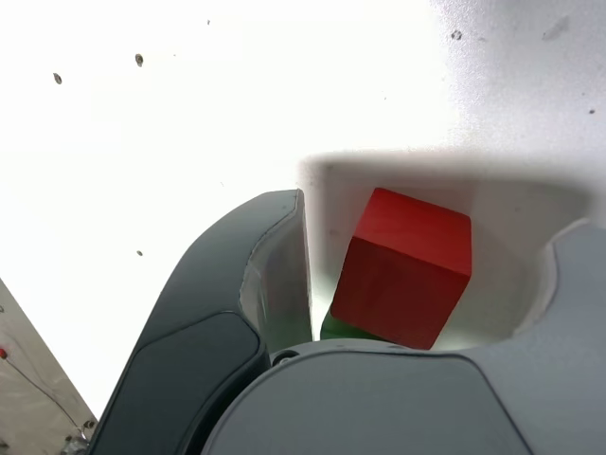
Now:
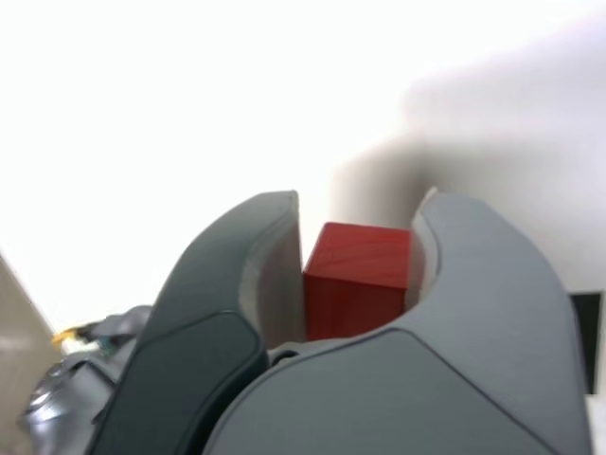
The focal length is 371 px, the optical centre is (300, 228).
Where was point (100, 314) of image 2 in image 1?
out of view
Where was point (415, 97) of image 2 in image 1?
out of view
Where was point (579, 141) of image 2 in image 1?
out of view
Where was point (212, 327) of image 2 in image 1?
on the gripper
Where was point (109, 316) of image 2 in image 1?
out of view
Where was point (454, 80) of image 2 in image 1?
out of view
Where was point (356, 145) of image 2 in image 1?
out of view
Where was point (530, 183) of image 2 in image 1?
out of view
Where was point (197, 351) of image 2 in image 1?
on the gripper
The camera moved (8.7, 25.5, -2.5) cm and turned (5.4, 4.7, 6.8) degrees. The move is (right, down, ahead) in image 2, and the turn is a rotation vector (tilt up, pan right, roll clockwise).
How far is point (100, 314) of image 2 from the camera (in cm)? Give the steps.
Match in image 1: out of view, so can't triangulate
Depth by eye: about 41.5 cm
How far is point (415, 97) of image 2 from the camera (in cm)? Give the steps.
Match in image 1: out of view, so can't triangulate
Depth by eye: about 23.5 cm
